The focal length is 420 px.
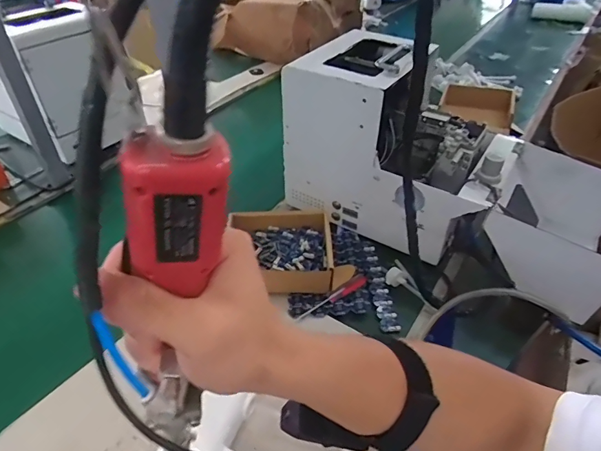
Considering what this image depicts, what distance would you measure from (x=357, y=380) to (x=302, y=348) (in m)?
0.047

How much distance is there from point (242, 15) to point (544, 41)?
1.595 metres

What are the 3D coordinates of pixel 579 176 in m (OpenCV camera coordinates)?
(0.461, -0.082, 0.700)

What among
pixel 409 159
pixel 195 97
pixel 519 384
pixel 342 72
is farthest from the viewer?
pixel 409 159

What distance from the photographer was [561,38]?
220.9cm

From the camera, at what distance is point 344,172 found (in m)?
0.679

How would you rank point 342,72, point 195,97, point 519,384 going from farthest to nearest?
point 342,72 > point 519,384 > point 195,97

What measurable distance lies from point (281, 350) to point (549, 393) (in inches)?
9.03

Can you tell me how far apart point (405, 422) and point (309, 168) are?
502mm

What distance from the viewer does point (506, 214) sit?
1.891 feet

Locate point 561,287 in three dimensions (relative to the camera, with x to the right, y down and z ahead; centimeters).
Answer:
(36.5, 8.6, 59.1)

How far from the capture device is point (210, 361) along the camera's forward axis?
0.631 feet

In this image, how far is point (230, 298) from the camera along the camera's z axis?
0.205m

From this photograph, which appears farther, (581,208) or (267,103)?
(267,103)

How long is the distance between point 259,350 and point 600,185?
0.714 metres

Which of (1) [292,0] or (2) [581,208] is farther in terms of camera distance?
(1) [292,0]

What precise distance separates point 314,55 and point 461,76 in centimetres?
85.3

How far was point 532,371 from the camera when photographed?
78.0 cm

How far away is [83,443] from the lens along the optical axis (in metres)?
0.486

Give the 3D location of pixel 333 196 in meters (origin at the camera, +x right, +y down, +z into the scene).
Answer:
(0.057, -0.050, 0.725)

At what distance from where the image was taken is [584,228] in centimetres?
76.3

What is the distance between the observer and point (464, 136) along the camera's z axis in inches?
25.09

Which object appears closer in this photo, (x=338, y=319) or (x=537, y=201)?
(x=338, y=319)
